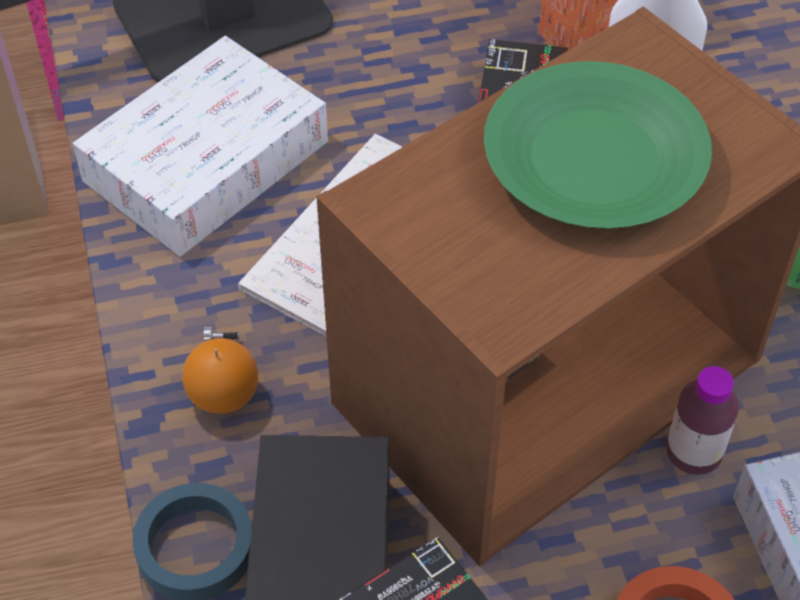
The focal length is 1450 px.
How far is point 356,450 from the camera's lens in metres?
1.23

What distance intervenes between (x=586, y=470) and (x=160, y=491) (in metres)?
0.38

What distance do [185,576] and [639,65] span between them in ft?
1.88

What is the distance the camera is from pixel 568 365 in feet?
4.49

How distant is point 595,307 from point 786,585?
0.33m

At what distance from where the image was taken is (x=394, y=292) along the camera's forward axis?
1.09 meters

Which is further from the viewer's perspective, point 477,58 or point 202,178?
point 477,58

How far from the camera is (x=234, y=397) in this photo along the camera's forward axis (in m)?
1.31

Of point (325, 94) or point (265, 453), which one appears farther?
point (325, 94)

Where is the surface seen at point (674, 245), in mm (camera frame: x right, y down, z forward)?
(206, -41, 1090)

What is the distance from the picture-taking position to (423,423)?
1184 millimetres

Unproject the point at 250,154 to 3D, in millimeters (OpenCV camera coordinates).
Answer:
(-151, -147, 1462)

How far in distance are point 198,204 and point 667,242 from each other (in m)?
0.53

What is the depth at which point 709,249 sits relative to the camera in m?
1.34

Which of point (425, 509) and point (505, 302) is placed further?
point (425, 509)

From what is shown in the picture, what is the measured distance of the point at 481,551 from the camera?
4.034ft

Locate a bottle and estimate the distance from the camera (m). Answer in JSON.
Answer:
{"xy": [703, 422], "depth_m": 1.243}

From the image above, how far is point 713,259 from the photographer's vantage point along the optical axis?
134.3 cm
